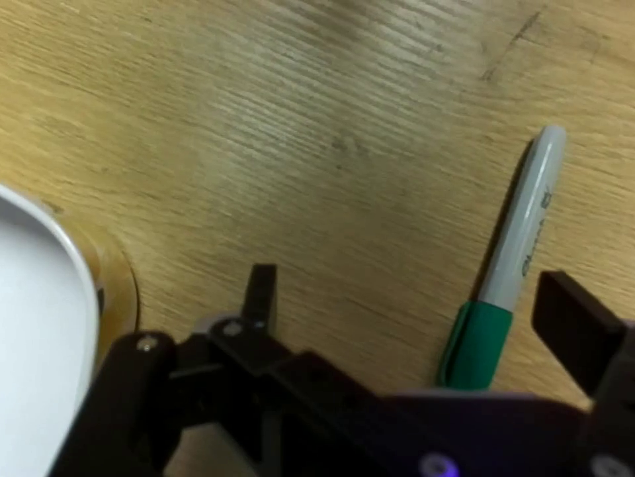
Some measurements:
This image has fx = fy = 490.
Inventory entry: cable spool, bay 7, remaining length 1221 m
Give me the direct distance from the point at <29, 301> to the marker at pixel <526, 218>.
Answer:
8.8 inches
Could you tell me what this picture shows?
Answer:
A grey marker with a green cap lies on a wooden surface, with a white rounded item at the left and dark gripper parts along the bottom.
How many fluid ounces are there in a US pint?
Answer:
There are 16 US fluid ounces in a US pint.
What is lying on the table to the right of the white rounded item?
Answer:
A grey and green marker
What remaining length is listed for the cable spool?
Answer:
The remaining length listed is 1221 m.
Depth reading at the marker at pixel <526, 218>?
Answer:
8.4 inches
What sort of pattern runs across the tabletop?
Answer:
Streaky wood grain
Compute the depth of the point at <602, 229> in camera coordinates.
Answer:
9.1 inches
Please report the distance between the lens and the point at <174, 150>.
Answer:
8.9 inches
